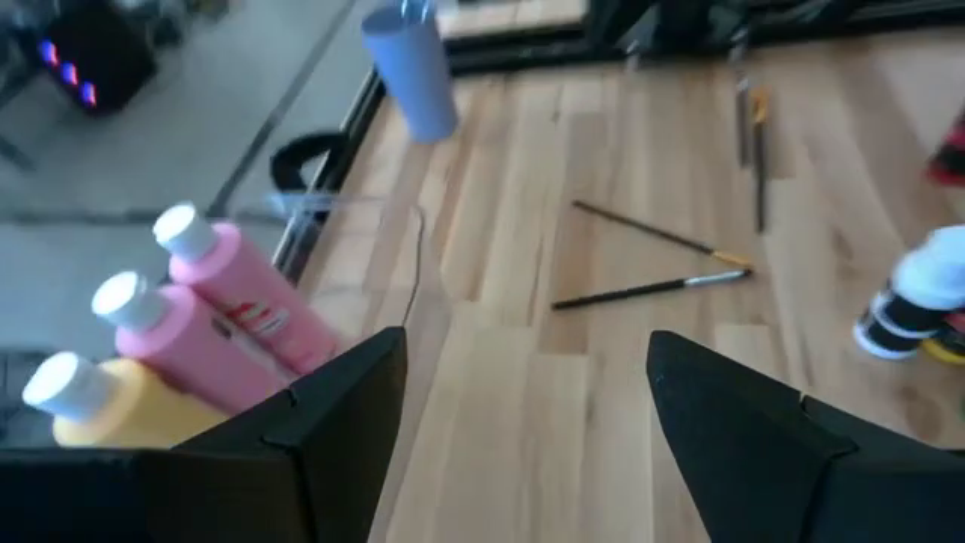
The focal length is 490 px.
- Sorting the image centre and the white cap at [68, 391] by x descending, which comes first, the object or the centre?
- the centre
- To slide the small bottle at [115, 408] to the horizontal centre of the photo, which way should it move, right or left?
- right
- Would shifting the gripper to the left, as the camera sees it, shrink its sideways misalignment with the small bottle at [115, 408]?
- yes
